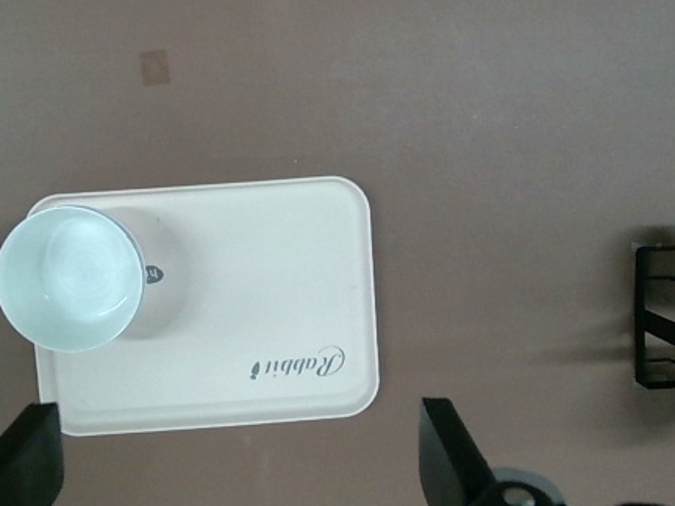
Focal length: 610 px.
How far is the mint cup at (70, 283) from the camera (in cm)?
50.1
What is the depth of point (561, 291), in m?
0.556
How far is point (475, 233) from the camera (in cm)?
55.1
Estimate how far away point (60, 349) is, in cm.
49.1
